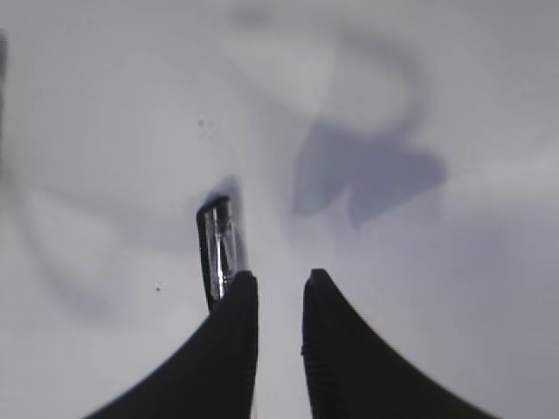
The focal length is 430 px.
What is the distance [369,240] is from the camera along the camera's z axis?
5.69 inches

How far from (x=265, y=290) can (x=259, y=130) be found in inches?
2.32

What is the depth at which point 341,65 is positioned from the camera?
0.423ft

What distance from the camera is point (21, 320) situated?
18.2 centimetres

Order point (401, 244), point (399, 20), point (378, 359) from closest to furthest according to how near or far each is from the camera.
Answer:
point (378, 359), point (399, 20), point (401, 244)

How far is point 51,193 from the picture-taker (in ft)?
0.52

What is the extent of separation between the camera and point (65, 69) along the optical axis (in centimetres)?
14.3

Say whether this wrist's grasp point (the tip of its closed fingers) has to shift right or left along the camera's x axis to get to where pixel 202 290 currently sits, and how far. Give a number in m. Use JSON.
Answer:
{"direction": "left", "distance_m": 0.028}

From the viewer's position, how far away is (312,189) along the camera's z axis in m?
0.14

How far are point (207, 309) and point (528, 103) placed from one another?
0.420 ft

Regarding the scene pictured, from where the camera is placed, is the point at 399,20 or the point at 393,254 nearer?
the point at 399,20

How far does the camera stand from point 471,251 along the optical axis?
0.460 feet

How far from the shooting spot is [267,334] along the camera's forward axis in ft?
0.54

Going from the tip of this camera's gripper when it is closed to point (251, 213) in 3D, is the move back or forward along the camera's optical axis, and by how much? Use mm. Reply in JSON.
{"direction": "forward", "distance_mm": 27}

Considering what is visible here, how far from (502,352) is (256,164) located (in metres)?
0.11

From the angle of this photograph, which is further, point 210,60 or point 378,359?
point 210,60

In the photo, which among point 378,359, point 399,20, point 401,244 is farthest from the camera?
point 401,244

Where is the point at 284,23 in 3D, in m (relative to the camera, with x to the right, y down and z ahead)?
(0.001, -0.051, 0.128)

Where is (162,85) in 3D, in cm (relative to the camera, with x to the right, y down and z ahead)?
(-3.8, -3.5, 14.0)

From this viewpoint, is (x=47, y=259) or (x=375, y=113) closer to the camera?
(x=375, y=113)

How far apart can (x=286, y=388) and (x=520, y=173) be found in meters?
0.12

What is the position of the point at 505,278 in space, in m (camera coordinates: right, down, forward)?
(0.073, 0.028, 0.141)

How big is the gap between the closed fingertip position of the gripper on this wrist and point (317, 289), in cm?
2.1

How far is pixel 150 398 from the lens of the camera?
0.06m

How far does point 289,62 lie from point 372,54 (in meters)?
0.03

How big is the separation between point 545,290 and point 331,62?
0.330ft

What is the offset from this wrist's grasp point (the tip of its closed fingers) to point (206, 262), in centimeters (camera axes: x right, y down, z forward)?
(-2.6, 0.0, 3.4)
